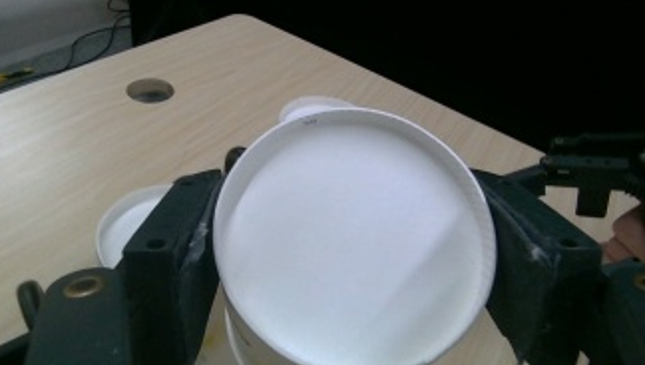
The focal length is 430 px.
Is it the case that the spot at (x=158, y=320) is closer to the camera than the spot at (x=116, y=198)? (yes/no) yes
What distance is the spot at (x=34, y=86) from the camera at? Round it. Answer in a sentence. It's 42 cm away.
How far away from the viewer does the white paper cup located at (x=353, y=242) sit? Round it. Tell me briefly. Around 8 cm.
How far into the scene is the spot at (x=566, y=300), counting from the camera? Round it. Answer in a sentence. It's 7 cm away.
